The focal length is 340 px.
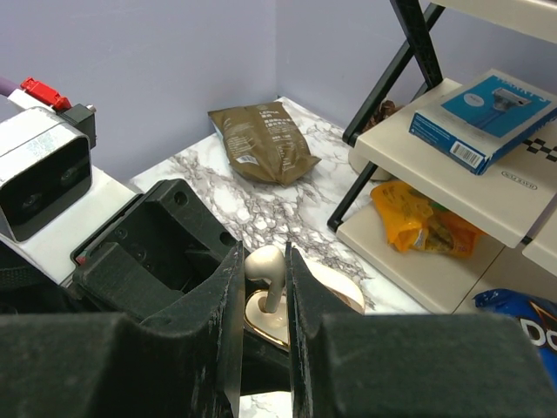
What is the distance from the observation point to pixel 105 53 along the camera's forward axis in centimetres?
60.6

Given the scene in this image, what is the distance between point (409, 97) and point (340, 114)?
19.5 cm

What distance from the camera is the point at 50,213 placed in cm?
14.8

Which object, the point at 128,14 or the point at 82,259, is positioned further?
the point at 128,14

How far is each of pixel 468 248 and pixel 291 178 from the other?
1.163ft

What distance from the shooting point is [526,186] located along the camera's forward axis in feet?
1.347

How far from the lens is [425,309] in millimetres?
549

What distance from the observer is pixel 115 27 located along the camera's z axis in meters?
0.593

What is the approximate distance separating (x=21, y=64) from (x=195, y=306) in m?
0.642

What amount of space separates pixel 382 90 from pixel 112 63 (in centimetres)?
48.8

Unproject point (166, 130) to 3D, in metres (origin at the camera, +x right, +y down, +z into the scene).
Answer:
(-0.264, -0.187, 0.789)

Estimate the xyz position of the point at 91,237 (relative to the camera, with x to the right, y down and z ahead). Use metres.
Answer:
(-0.089, 0.012, 0.159)

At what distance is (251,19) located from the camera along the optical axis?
78.3cm

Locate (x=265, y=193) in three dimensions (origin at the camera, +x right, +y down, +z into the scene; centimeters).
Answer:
(-3.1, -3.6, 71.5)

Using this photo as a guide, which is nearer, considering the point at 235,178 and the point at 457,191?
the point at 457,191

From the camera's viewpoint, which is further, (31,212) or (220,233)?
(220,233)

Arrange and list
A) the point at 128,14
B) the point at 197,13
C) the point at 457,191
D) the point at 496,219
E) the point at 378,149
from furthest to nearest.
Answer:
1. the point at 197,13
2. the point at 128,14
3. the point at 378,149
4. the point at 457,191
5. the point at 496,219

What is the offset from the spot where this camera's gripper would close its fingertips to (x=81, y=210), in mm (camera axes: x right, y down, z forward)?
(-89, -20, 12)

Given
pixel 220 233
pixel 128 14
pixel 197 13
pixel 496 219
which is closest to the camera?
pixel 220 233

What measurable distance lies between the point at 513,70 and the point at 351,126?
294 mm

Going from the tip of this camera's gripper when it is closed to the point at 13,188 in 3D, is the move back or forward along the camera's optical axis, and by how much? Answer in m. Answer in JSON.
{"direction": "back", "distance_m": 0.030}

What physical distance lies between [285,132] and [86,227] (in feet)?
2.152

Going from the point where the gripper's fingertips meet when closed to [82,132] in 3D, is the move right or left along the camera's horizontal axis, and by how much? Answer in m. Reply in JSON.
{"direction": "left", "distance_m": 0.074}

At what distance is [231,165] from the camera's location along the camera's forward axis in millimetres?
734

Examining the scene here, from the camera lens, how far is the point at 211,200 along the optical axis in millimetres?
702

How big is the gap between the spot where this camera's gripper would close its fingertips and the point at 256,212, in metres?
0.536

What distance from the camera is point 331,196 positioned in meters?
0.711
